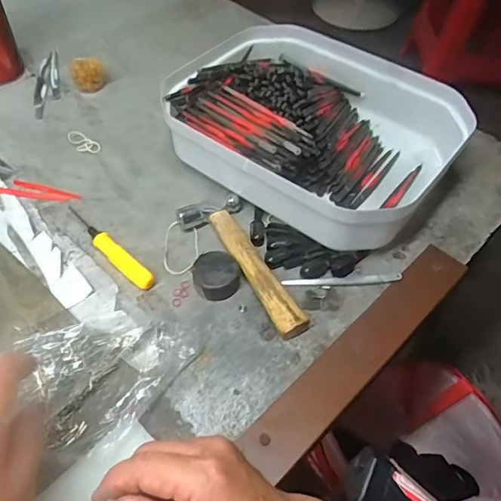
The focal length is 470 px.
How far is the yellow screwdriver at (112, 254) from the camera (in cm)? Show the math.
Edge pixels: (70, 208), (154, 283)
Actual size across the view ≈ 10.0 cm
Size in the image = √((154 − 70)² + (283 − 208)²) = 113 px
Depth = focal length × actual size / size in the image = 470 × 10.0 / 113 = 41.6 cm
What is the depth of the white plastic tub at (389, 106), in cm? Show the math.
Edge pixels: (175, 70), (416, 210)
Actual size across the view ≈ 28.4 cm
Size in the image = √((416 − 175)² + (210 − 70)²) = 279 px
Depth = focal length × actual size / size in the image = 470 × 28.4 / 279 = 47.8 cm
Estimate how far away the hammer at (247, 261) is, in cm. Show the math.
Edge pixels: (204, 203), (282, 337)
Actual size across the view ≈ 13.4 cm
Size in the image = √((282 − 204)² + (337 − 203)²) = 155 px
Depth = focal length × actual size / size in the image = 470 × 13.4 / 155 = 40.6 cm
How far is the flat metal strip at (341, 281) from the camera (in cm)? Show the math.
Edge pixels: (282, 285), (402, 278)
Actual size across the view ≈ 10.3 cm
Size in the image = √((402 − 282)² + (285 − 278)²) = 120 px
Depth = focal length × actual size / size in the image = 470 × 10.3 / 120 = 40.3 cm
